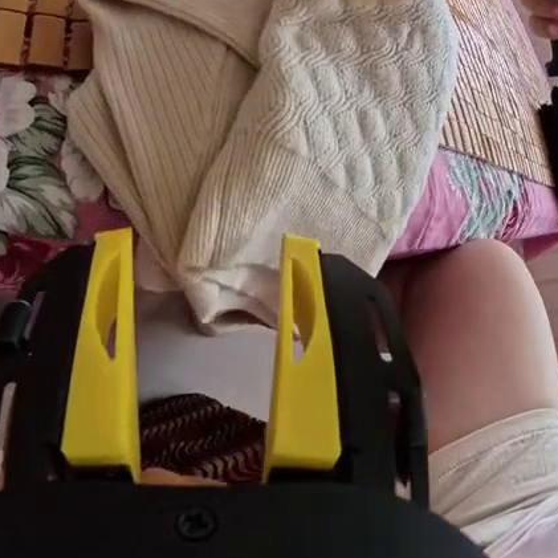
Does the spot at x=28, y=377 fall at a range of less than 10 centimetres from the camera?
yes

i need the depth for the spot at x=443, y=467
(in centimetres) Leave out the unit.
29.5

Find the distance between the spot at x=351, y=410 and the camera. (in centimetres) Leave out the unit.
7.6

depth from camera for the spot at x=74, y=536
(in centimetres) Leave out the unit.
4.4

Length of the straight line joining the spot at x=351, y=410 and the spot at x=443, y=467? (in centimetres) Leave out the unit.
29.1

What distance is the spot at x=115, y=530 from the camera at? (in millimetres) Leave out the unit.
46

